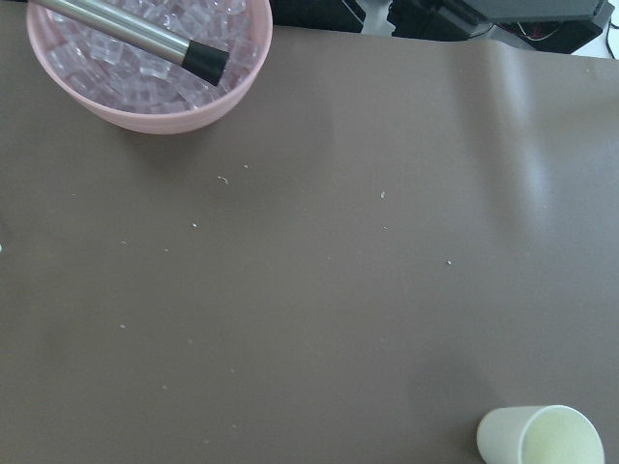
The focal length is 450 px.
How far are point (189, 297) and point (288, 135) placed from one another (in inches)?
7.06

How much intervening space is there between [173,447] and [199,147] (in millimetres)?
257

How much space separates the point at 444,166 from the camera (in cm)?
46.7

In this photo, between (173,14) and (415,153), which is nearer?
(173,14)

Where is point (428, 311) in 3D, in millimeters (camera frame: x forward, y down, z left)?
(428, 73, -113)

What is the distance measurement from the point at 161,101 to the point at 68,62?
0.073 meters

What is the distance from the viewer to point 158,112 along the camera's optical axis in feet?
1.240

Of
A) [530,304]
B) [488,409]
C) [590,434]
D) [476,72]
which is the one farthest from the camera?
[476,72]

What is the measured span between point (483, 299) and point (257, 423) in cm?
24.3

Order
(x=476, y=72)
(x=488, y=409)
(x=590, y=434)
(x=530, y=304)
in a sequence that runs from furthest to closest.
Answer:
1. (x=476, y=72)
2. (x=530, y=304)
3. (x=488, y=409)
4. (x=590, y=434)

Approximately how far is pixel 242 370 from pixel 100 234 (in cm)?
16.7

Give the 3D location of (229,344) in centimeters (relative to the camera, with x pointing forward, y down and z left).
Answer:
(38.3, 9.4, 6.8)

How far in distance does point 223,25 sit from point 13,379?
0.333 m

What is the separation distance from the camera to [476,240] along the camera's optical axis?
1.495 feet

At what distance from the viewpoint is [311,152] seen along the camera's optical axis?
43.9 centimetres

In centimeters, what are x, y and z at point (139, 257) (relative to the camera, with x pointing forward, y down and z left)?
(38.4, 2.0, 14.5)

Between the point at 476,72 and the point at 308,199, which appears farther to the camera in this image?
the point at 476,72

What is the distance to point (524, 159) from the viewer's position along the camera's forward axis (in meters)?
0.491

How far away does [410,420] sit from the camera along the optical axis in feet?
1.317

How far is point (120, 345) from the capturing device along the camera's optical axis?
366 millimetres

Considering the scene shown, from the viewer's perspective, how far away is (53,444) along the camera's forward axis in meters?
0.340

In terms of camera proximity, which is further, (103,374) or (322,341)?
(322,341)

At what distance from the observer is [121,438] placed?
13.82 inches
